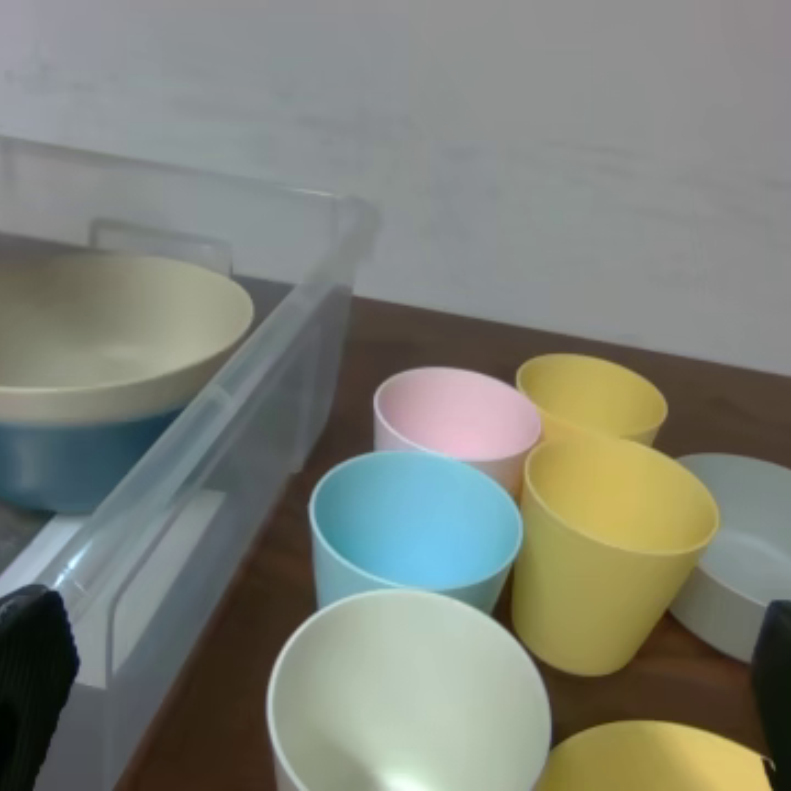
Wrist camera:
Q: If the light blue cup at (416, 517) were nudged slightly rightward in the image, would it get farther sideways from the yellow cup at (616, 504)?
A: no
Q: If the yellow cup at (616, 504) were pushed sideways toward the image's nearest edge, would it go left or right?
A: right
